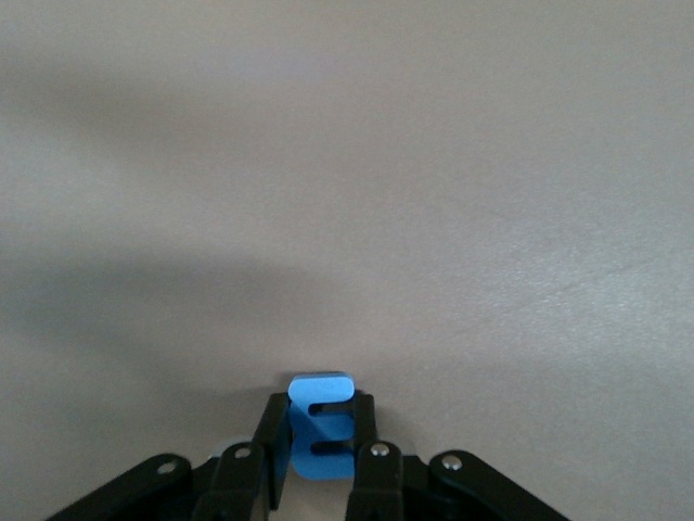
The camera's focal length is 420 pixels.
Q1. Checking: how far is the surface at <149, 157> from my camera right now?
A1. 178 mm

Q2. Checking: how far is the surface at <293, 205> from my camera right now?
A2. 173 mm

Q3. Checking: how far is the surface at <501, 442> from my camera right now?
A3. 162 mm

Q4. Checking: how far is the surface at <112, 333> from my camera right now?
A4. 173 mm

Q5. Checking: how far is the surface at <2, 318> from my camera right now?
A5. 176 mm

Q6. Checking: how far is the surface at <123, 283> from my camera right now?
A6. 174 mm

Q7. i need the depth for the surface at <242, 470>
A7. 108 mm

